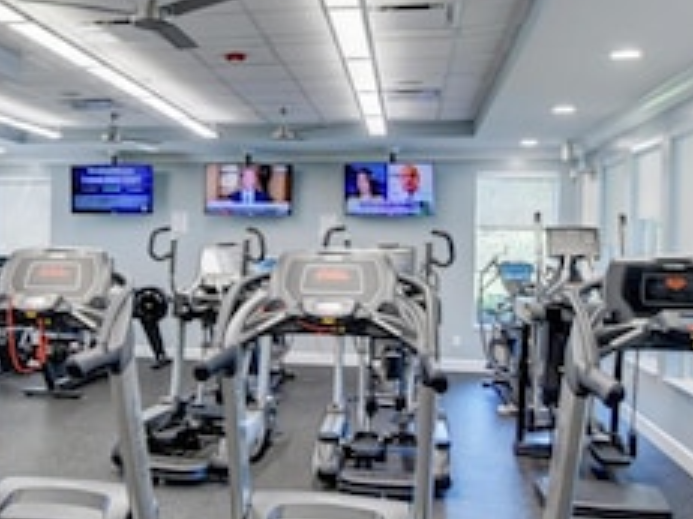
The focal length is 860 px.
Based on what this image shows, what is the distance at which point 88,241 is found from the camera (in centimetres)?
1201

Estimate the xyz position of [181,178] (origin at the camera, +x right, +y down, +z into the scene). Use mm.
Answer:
(-2378, -1143, 11849)

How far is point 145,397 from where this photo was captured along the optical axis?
8.56 m

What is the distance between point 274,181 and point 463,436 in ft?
16.9

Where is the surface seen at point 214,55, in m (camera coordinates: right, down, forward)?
(-1.07, -1.61, 6.65)

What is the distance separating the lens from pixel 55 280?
423cm

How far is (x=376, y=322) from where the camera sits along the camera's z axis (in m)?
3.93

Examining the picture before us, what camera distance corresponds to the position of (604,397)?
3.42 meters

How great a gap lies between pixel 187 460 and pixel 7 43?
132 inches

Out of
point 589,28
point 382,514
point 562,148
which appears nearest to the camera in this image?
point 382,514

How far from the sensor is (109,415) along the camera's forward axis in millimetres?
7610

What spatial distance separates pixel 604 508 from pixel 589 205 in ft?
18.5

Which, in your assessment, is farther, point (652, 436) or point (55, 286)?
point (652, 436)

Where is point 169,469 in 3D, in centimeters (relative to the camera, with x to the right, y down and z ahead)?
(-118, 137, 549)

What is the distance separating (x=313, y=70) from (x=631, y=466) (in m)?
3.89

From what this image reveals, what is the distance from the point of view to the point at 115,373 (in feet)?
12.9

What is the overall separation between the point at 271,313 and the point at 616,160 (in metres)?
6.02

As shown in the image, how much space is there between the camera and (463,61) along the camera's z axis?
703 centimetres

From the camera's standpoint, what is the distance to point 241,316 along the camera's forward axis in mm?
3980

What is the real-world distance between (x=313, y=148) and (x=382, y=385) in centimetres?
385

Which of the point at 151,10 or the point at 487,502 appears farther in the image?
the point at 487,502

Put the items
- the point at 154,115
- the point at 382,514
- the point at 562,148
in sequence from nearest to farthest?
the point at 382,514
the point at 154,115
the point at 562,148

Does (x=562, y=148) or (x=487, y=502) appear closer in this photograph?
(x=487, y=502)
